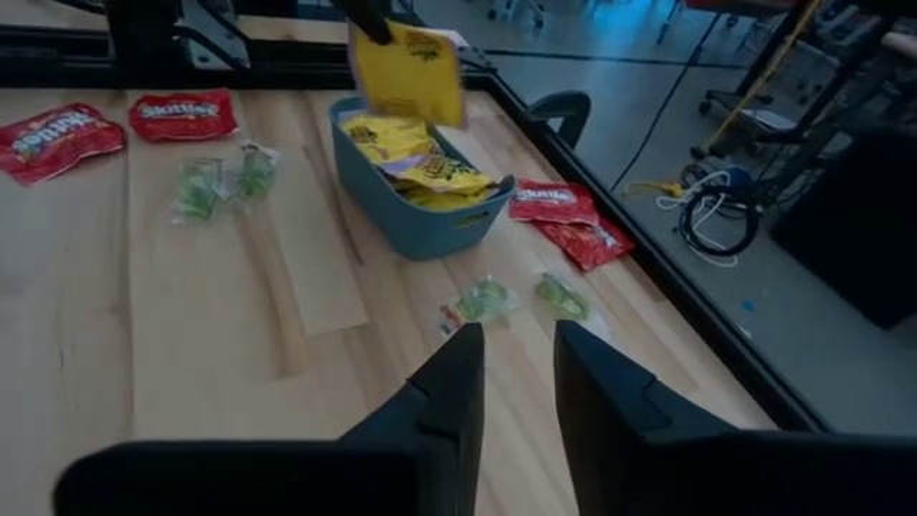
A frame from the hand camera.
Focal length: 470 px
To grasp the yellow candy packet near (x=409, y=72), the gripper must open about 0.07 m.
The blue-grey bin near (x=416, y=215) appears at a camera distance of 0.32 m.
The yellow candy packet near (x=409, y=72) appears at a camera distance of 0.28 m.
